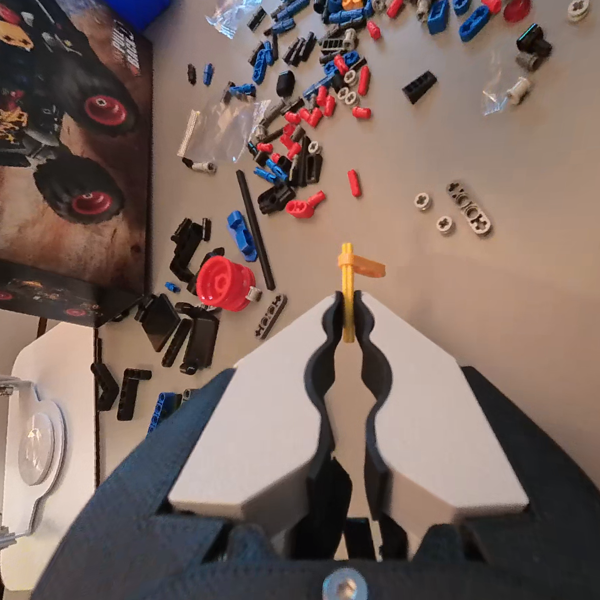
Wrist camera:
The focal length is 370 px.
- shallower of the spot at pixel [553, 401] and the spot at pixel [207, 367]: The spot at pixel [553, 401]
- shallower of the yellow axle located at [347, 286] and the spot at pixel [274, 202]: The yellow axle located at [347, 286]
- shallower of the spot at pixel [181, 500] and the small orange thin beam located at [369, 270]: The spot at pixel [181, 500]
